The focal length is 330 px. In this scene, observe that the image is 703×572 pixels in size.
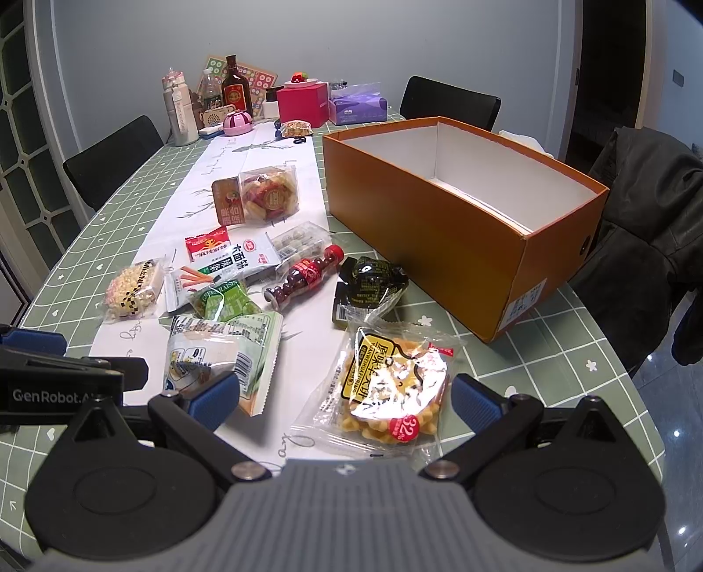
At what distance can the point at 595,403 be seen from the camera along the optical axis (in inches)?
2.76

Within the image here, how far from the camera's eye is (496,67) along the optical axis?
990mm

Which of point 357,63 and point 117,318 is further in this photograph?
point 357,63

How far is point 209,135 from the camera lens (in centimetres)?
87.4

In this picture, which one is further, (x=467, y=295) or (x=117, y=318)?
(x=117, y=318)

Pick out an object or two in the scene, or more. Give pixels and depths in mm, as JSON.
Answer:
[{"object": "waffle pack", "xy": [390, 387], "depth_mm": 223}, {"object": "black crinkled pouch", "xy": [367, 283], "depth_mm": 315}, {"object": "orange box", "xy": [439, 247], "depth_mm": 286}]

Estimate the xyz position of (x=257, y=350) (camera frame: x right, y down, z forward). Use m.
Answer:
(-0.071, 0.042, 0.250)

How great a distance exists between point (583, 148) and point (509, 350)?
141.68 inches

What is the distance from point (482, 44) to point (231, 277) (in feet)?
4.25

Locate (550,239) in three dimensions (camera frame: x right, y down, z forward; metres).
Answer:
(0.163, -0.046, 0.226)

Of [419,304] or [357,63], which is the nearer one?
[419,304]

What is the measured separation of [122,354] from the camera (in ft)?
0.95

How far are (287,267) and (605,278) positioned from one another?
25.03 inches

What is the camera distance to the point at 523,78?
3.352ft

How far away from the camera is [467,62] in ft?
3.21

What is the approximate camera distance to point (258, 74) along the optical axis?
0.94 meters

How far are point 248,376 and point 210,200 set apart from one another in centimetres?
42.0

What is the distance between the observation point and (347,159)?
36.0 cm
